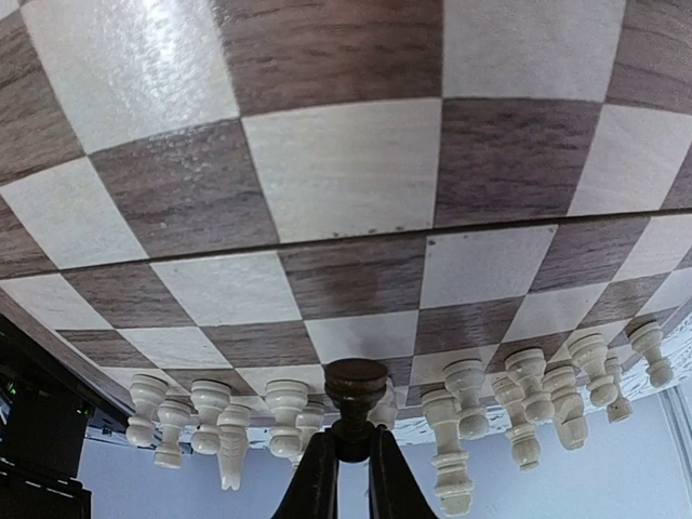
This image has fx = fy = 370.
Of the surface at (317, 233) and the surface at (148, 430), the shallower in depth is the surface at (317, 233).
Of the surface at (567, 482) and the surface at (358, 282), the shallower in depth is the surface at (358, 282).
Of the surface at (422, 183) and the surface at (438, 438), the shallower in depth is the surface at (422, 183).
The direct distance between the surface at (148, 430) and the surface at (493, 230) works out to 137 mm.
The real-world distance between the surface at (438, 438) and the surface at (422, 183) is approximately 119 mm.
